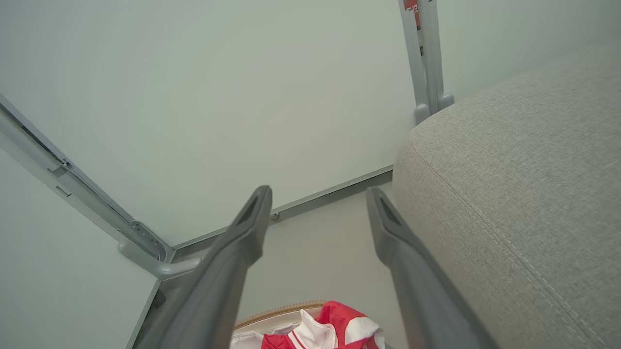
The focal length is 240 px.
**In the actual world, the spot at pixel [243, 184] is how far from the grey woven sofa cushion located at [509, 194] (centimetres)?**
Roughly 65.9 cm.

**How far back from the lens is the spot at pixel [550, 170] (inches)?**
Roughly 8.4 in.

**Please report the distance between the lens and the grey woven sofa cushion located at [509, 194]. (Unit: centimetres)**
Roughly 22.4 cm.

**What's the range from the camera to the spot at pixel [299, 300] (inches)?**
Roughly 23.6 in.

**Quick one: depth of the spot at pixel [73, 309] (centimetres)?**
Roughly 51.1 cm.

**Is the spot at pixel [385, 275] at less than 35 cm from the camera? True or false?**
False.

